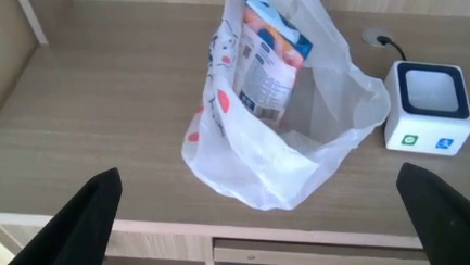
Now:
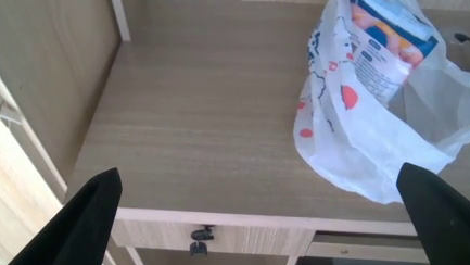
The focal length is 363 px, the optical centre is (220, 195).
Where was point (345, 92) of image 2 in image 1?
[220, 96]
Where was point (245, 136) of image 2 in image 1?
[142, 140]
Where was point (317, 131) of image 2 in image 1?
[202, 136]
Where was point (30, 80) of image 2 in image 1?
out of view
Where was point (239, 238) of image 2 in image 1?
[140, 244]
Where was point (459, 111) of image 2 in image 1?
[354, 115]
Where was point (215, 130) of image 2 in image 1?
[113, 134]
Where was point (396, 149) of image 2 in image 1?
[266, 154]
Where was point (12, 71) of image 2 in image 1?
out of view
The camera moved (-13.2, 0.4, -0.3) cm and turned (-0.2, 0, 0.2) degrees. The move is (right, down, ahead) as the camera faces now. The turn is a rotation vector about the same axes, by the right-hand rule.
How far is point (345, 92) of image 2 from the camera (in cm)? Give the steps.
Same point in image 1: (220, 96)
Lens distortion: small
Without the rotation = (220, 96) rotated by (0.2, 0, -0.2) degrees = (220, 95)
Parallax in x = 220 - 345 = -125 px
Pixels from centre = 220 - 220 = 0 px
Depth = (focal length * move right - pixels from centre * move ahead) / parallax = (363 * (-13.2) - 0 * (-0.3)) / (-125) = (-4791.6 - 0) / (-125) = -4791.6 / (-125) = 38.3 cm
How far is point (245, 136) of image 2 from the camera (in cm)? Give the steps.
Same point in image 1: (142, 140)
Lens distortion: small
Without the rotation = (142, 140) rotated by (0.2, 0, -0.2) degrees = (142, 139)
Parallax in x = 142 - 245 = -103 px
Pixels from centre = 142 - 220 = -78 px
Depth = (focal length * move right - pixels from centre * move ahead) / parallax = (363 * (-13.2) - (-78) * (-0.3)) / (-103) = (-4791.6 - 23.4) / (-103) = -4815 / (-103) = 46.7 cm
